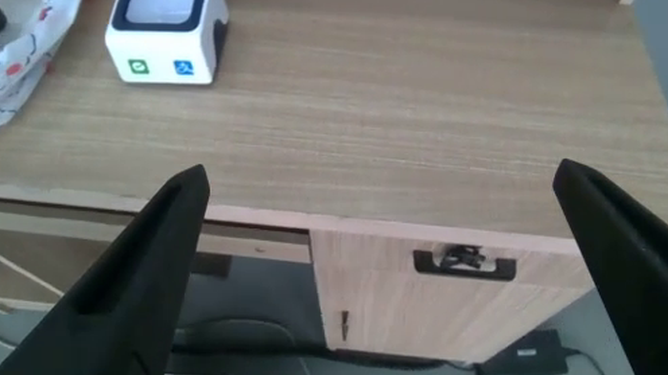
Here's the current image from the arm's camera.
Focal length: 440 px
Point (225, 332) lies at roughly 1013 mm from the camera.
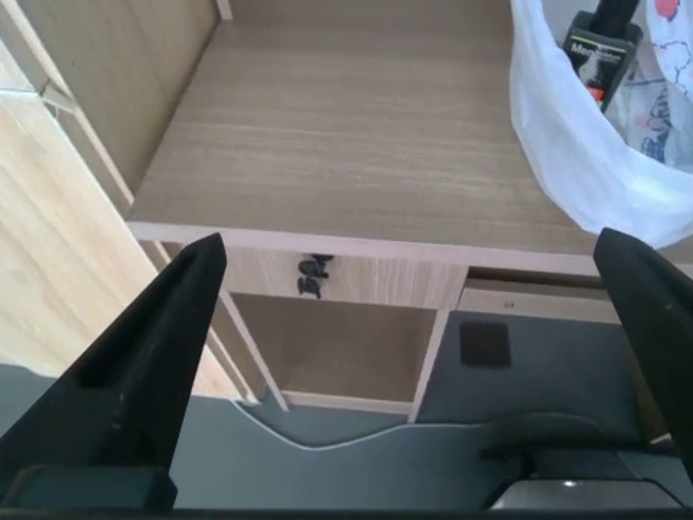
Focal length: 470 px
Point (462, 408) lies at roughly 1026 mm from the camera.
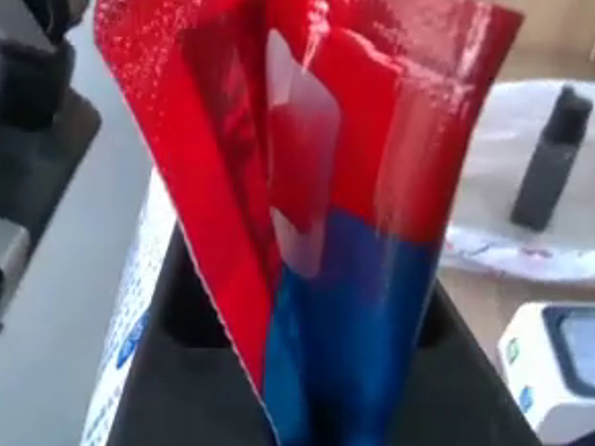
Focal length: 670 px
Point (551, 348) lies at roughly 506 mm from the camera.
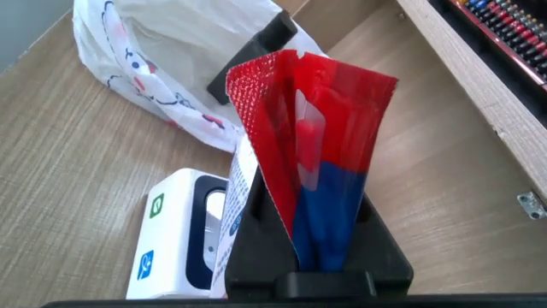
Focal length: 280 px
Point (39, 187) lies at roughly 184 mm from the camera.
